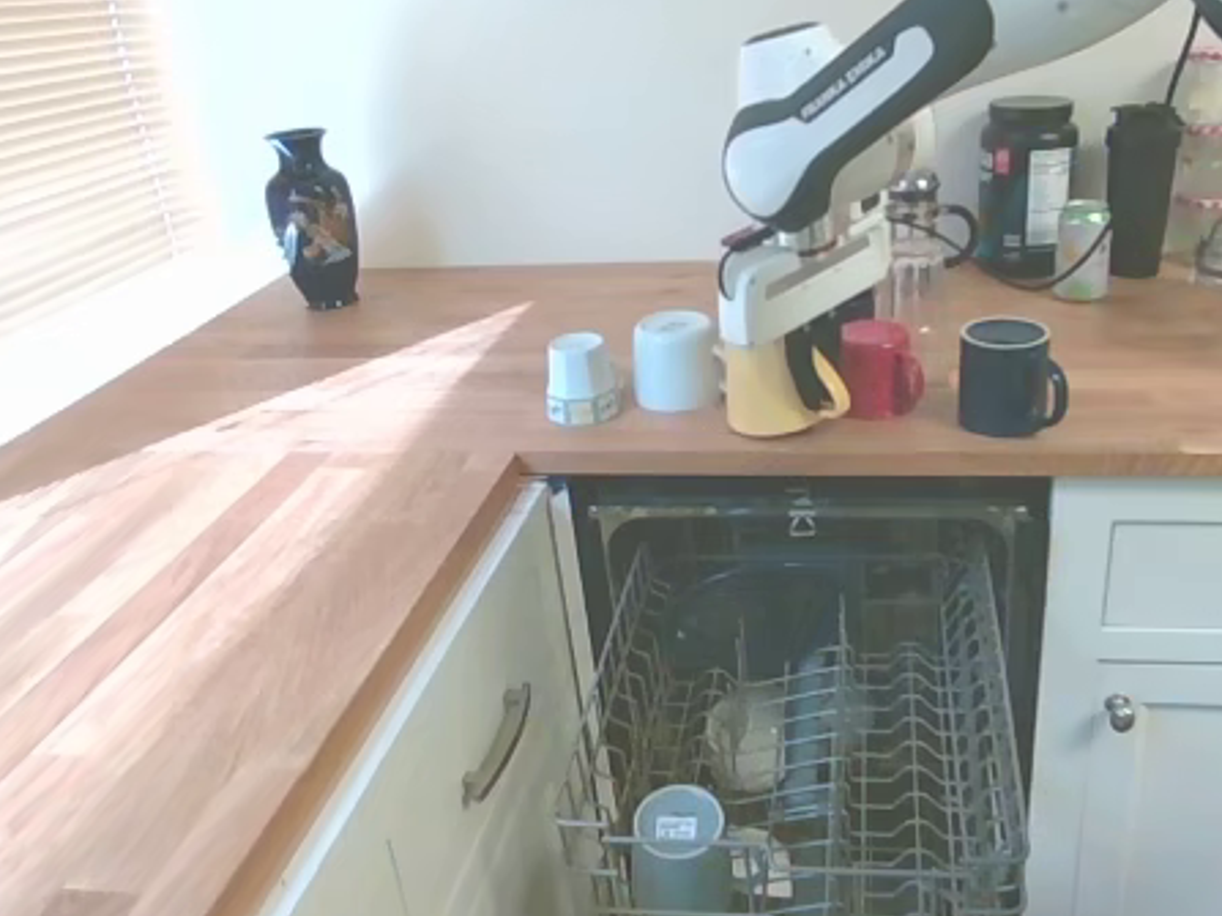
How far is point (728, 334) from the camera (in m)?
0.950
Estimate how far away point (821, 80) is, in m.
0.736
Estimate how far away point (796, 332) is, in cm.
99.5
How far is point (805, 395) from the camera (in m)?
1.045
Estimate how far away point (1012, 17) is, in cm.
65.2
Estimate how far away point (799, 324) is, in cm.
99.4
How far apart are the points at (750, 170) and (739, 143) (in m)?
0.023
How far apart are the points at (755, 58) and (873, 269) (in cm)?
24.8
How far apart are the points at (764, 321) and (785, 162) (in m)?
0.202
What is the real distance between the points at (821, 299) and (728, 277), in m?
0.111
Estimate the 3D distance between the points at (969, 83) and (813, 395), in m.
0.403
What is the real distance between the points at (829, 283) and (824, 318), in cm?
3.7
